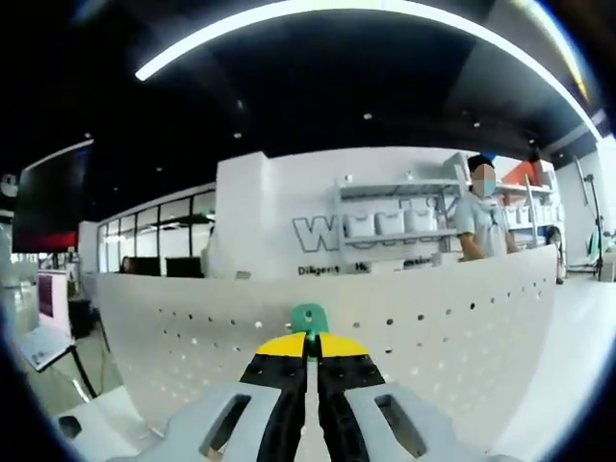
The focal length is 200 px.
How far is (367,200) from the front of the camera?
98.94 inches

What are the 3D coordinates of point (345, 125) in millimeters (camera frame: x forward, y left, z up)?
(2245, -416, 1404)

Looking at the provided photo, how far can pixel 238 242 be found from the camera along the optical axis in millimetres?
2537

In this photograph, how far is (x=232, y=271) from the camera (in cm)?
249.5

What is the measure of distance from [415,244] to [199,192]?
3839 millimetres

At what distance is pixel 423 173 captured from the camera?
2.470 meters

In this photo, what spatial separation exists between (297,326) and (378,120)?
8.642ft

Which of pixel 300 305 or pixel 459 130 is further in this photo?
pixel 459 130

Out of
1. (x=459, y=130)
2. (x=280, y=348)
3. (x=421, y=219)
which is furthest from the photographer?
(x=459, y=130)

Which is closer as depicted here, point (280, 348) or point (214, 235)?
point (280, 348)

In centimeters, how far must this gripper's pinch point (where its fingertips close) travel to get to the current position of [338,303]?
1.9

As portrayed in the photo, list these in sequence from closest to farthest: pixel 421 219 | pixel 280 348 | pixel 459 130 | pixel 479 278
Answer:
pixel 280 348 < pixel 479 278 < pixel 421 219 < pixel 459 130

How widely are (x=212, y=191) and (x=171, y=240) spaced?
1.396m

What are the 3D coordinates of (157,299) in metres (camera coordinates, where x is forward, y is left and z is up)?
(0.171, 0.171, -0.068)

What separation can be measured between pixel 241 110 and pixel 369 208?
1.958 m

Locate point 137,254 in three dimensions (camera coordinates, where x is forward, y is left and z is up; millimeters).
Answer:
(3641, 4279, -399)

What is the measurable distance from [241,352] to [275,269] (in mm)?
2592

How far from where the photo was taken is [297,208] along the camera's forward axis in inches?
106.71

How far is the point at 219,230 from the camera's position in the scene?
101.71 inches

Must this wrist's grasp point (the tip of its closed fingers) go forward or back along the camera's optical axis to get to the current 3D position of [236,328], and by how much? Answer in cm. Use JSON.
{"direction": "forward", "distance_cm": 2.6}

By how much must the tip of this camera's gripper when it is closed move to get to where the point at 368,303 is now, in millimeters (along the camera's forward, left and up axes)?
(12, -30, 8)

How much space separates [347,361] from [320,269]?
2551mm

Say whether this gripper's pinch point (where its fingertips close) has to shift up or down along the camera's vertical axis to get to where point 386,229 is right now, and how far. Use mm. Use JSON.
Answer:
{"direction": "up", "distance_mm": 142}

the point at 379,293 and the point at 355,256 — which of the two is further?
the point at 355,256

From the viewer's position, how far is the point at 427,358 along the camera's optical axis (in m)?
0.128

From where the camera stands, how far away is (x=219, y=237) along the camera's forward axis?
8.422ft

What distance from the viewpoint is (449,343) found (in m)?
0.126
